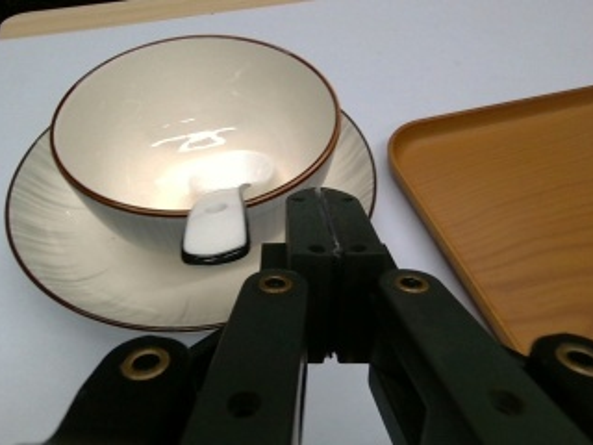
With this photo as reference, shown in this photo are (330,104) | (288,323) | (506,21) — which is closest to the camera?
(288,323)

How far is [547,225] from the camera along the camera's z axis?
217 millimetres

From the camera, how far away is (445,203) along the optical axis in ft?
0.754

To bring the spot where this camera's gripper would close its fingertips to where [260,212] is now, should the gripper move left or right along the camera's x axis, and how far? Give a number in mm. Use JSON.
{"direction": "left", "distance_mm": 22}

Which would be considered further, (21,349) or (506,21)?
(506,21)

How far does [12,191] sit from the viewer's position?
18.8 centimetres

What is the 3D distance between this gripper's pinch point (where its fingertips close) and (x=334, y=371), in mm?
81

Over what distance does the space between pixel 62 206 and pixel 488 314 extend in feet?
0.705

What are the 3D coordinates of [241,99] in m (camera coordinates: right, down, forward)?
(-0.028, -0.063, 0.206)

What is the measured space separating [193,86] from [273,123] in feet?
0.148

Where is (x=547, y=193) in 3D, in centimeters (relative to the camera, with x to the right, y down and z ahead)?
(14.5, -1.7, 23.2)

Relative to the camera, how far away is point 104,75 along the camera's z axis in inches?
7.14

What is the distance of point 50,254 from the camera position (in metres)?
0.183

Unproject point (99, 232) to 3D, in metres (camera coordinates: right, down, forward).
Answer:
(-0.100, 0.005, 0.203)

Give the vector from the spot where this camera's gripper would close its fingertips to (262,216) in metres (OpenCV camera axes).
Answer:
(-0.021, -0.004, 0.033)

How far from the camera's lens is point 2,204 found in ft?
0.734

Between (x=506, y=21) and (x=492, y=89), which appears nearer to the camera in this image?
(x=492, y=89)

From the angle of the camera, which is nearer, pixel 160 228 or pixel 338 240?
pixel 338 240

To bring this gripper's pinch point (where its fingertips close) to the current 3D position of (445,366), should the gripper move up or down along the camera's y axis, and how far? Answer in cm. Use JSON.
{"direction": "down", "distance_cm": 1.8}

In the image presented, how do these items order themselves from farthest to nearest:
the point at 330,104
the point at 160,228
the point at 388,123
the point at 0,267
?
the point at 388,123, the point at 0,267, the point at 330,104, the point at 160,228

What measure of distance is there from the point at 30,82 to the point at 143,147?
0.176 metres

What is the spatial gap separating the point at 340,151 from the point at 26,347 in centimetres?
18.1

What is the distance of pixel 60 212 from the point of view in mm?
205

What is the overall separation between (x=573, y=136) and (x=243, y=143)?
0.218m

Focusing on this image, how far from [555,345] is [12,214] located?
208 millimetres

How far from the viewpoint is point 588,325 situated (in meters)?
0.182

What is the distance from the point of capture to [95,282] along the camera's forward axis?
0.182 m
